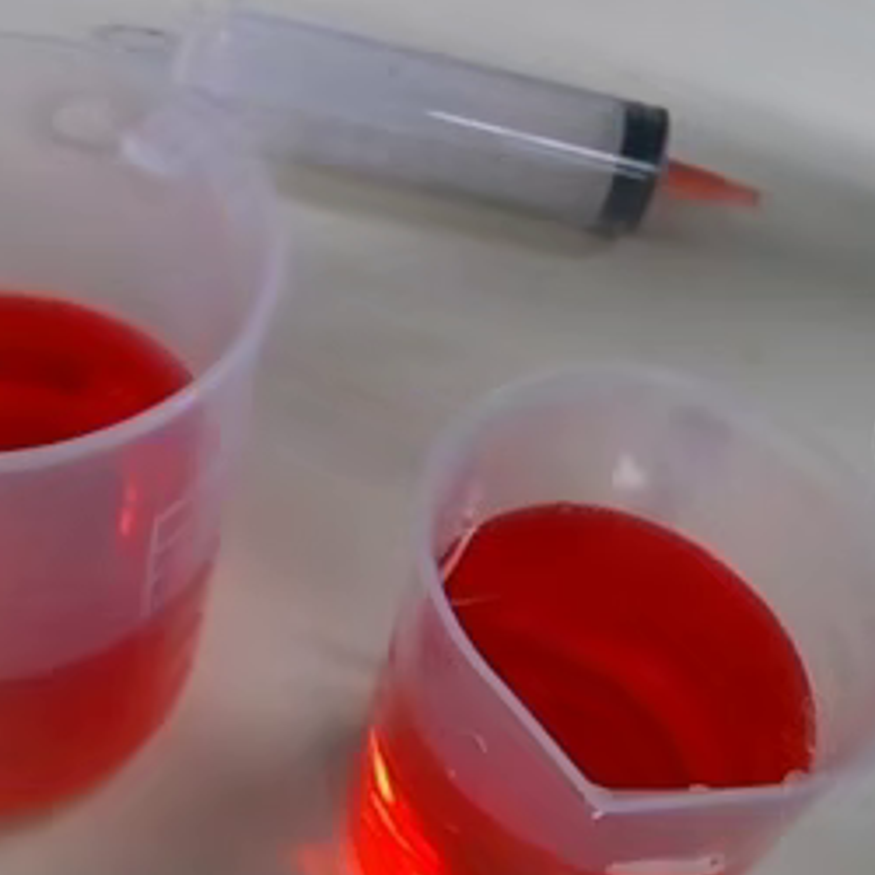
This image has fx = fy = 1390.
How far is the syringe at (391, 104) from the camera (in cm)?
38.8
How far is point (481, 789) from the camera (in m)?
0.191
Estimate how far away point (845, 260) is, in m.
0.379
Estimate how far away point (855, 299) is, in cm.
36.8
